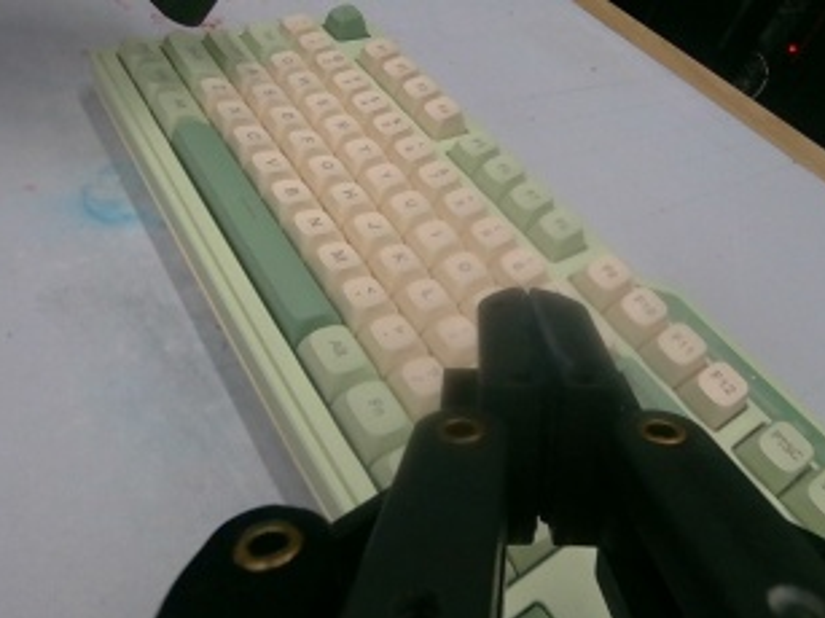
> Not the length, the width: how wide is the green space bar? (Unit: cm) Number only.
1.8
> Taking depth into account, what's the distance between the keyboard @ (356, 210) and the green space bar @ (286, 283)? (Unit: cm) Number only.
4.6
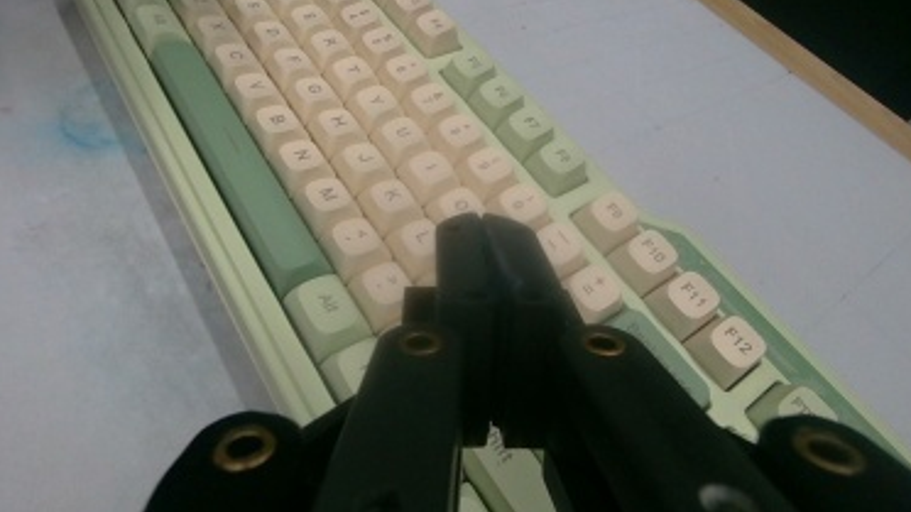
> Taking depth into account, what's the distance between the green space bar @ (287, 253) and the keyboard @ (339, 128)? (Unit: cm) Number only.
5.5
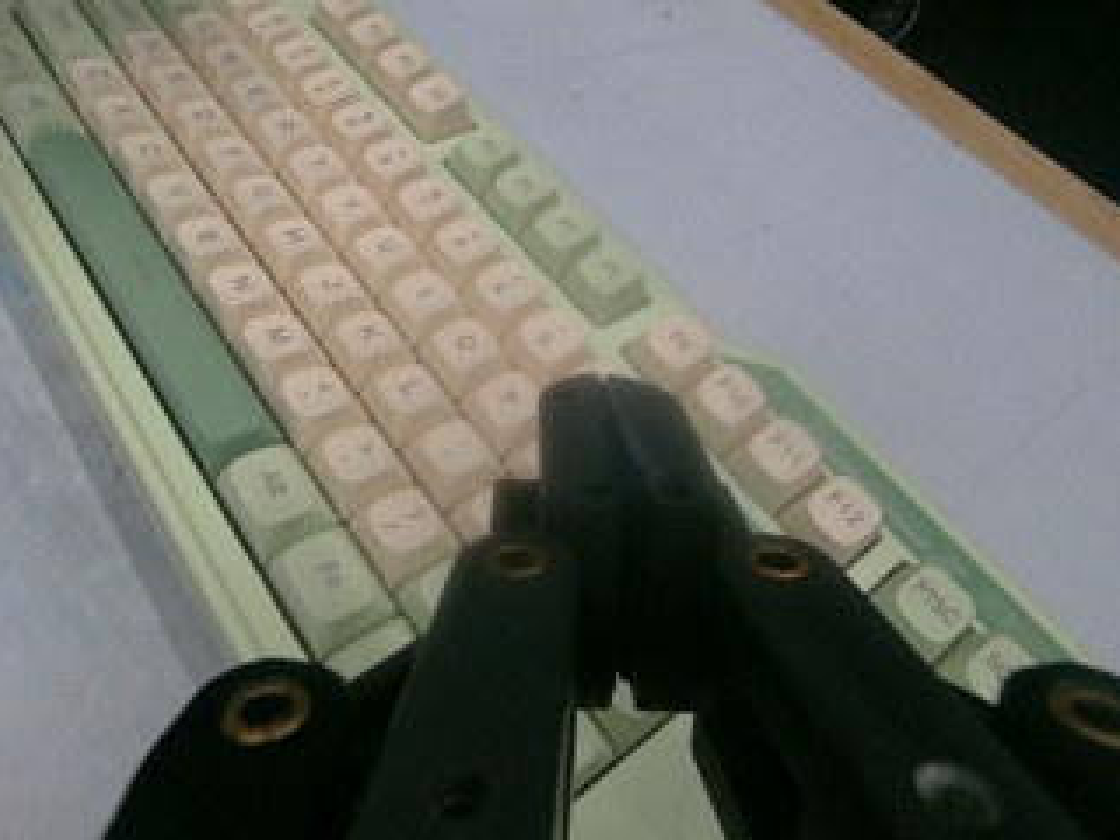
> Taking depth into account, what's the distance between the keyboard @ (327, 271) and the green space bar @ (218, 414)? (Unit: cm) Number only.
4.9
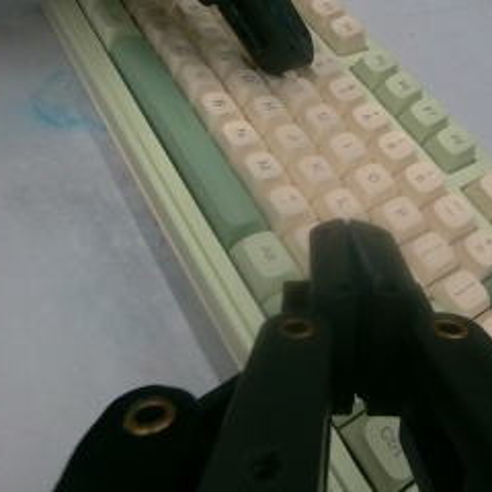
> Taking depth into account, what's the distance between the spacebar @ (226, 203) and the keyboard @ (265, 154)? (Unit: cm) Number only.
2.9
